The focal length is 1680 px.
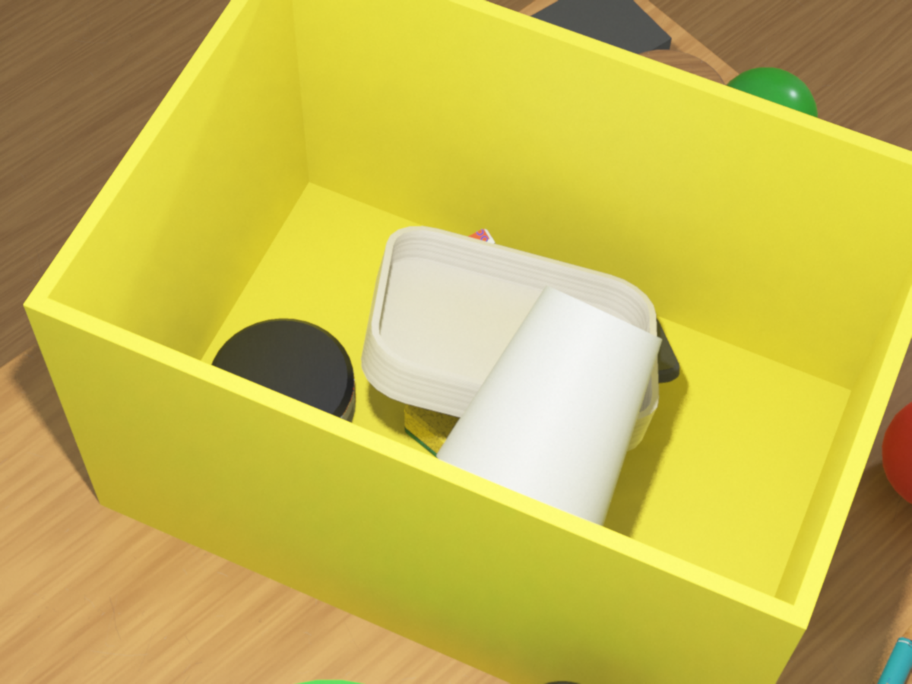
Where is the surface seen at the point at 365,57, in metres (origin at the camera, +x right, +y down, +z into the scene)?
(-0.051, -0.160, 0.946)

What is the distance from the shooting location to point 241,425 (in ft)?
2.573

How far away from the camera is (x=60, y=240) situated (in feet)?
6.296

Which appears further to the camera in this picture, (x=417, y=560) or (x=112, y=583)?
(x=112, y=583)

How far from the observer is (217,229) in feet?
3.139

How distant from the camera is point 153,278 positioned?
89.4cm

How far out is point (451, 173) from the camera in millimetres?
1004

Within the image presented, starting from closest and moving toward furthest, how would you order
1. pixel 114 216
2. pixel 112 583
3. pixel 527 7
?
pixel 114 216
pixel 112 583
pixel 527 7

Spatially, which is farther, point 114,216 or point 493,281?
point 493,281

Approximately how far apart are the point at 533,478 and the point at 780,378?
0.275 metres

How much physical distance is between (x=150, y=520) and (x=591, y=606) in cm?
29.1

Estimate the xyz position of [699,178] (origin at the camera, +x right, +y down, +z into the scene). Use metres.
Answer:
(0.132, -0.088, 0.908)

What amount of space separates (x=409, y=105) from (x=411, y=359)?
0.164 metres

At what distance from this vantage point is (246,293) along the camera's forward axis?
40.84 inches

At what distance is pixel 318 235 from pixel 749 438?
0.296 meters

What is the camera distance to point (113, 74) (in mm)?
2042

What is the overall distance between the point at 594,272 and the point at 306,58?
207mm

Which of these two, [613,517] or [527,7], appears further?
[527,7]

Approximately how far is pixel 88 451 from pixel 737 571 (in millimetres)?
367

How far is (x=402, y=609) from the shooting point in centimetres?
89.5

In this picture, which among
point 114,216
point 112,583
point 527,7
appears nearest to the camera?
point 114,216

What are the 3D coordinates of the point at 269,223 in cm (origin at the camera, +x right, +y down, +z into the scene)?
(-11.5, -7.3, 103.8)

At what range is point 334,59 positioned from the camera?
0.960 m
